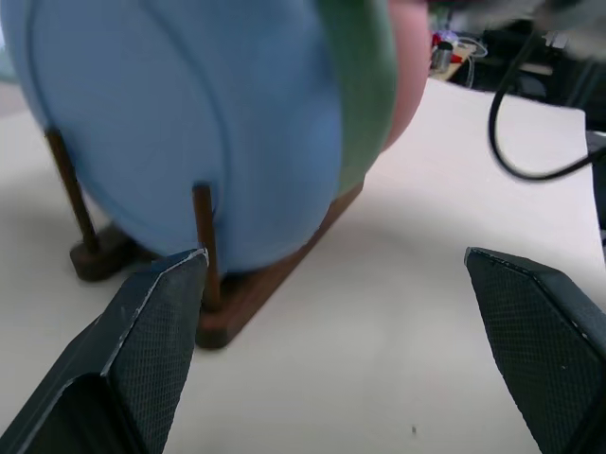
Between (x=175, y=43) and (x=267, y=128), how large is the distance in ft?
0.141

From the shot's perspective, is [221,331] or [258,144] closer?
[258,144]

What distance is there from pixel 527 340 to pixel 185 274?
7.4 centimetres

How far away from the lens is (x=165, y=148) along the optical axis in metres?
0.164

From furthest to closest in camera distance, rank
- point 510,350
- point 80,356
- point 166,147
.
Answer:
point 166,147 > point 510,350 > point 80,356

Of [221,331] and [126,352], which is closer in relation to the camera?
[126,352]

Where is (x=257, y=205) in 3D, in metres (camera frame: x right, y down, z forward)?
(-0.020, -0.010, 0.161)

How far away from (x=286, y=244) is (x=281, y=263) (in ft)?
0.200

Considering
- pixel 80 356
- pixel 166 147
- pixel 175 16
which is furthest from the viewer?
pixel 166 147

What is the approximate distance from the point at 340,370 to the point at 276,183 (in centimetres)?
10.9

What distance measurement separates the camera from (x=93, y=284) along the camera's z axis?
235 millimetres

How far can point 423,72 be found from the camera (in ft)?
0.841

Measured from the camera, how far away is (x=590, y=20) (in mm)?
146

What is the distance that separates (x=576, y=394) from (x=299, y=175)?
0.374 feet

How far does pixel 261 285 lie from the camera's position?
0.225m

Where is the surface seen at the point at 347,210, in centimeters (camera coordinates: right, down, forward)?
(3.7, -1.6, 31.8)

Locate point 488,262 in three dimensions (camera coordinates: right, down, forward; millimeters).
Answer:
(45, 8, 91)

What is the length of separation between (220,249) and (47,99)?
0.117m

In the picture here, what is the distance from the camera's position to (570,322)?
0.063m

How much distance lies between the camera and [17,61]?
18.0 cm

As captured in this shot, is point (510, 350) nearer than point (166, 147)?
Yes

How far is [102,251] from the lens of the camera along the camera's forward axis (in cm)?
23.7

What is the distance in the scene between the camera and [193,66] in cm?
13.2
